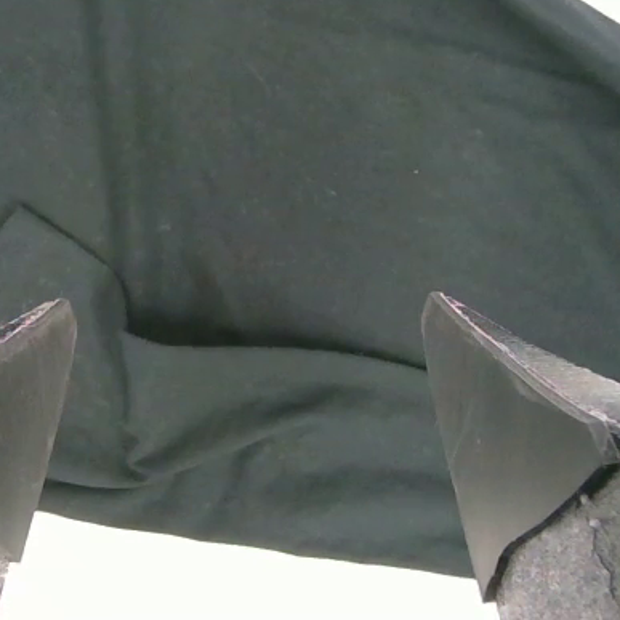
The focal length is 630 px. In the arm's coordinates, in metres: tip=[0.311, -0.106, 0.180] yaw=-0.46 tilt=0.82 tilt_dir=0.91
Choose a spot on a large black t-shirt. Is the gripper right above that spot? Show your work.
Large black t-shirt: pixel (241, 103)
Where the gripper would land: (181, 250)
Gap right in the image ≈ 0.031 m
Gap up in the image ≈ 0.073 m
Image right, in the arm's axes = (cos(yaw), sin(yaw)) = (cos(-0.46), sin(-0.46)) = (0.896, -0.444)
Image up, in the arm's axes = (-sin(yaw), cos(yaw)) = (0.444, 0.896)
Move = gap right · image right + gap up · image up = 0.031 · (0.896, -0.444) + 0.073 · (0.444, 0.896) = (0.060, 0.052) m
Target = tip + move = (0.311, -0.106) + (0.060, 0.052) = (0.371, -0.054) m
Length of the move = √(0.060² + 0.052²) = 0.079 m
Lined up (within 0.02 m)? 0.079 ≥ 0.02, so no
